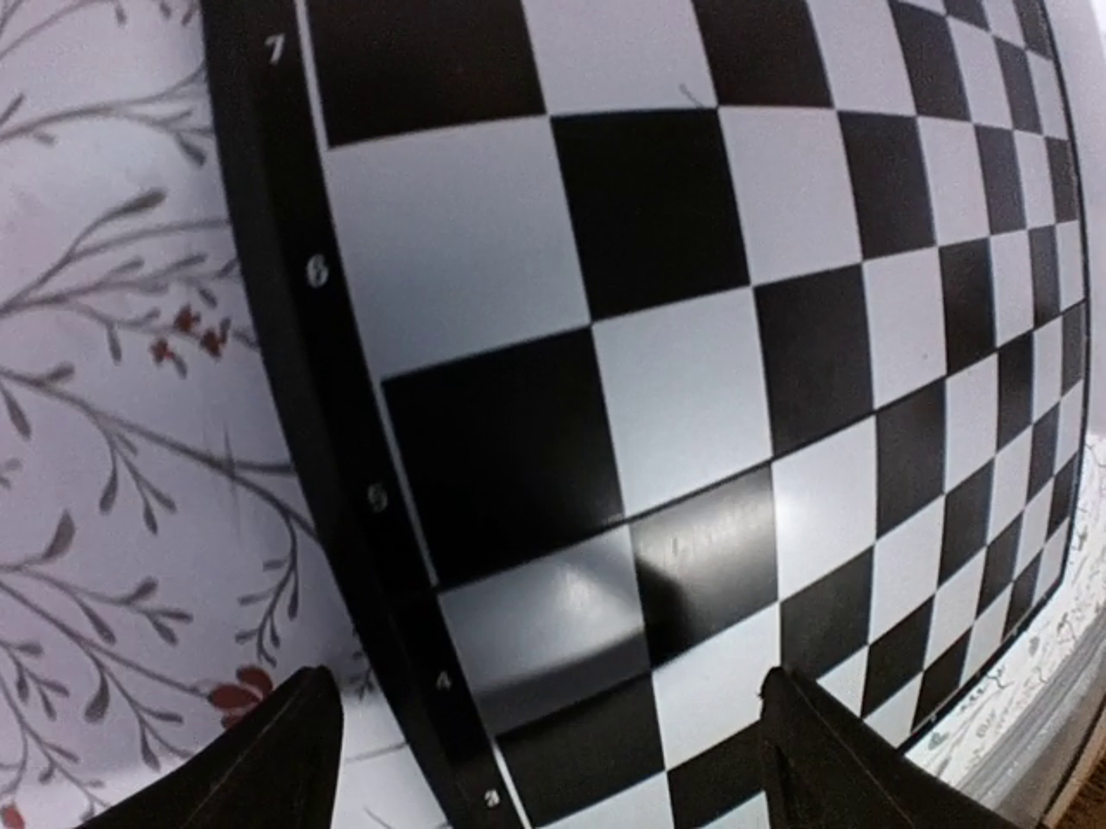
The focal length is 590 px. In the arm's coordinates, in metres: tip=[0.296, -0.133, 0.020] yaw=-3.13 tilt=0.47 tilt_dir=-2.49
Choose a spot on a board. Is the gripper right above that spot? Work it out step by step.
Board: pixel (726, 348)
Going straight down, the gripper lands at: (546, 700)
Error right in the picture ≈ 0.033 m
Error up in the picture ≈ 0.061 m
Picture right, in the arm's axes = (cos(yaw), sin(yaw)) = (cos(-3.13), sin(-3.13)) = (-1.000, -0.012)
Picture up, in the arm's axes = (-sin(yaw), cos(yaw)) = (0.012, -1.000)
Move = error right × picture right + error up × picture up = 0.033 × (-1.000, -0.012) + 0.061 × (0.012, -1.000) = (-0.032, -0.061) m
Target = tip + move = (0.296, -0.133) + (-0.032, -0.061) = (0.264, -0.194) m
Length of the move = √((-0.032)² + (-0.061)²) = 0.069 m
Lined up (within 0.02 m)? 0.069 ≥ 0.02, so no
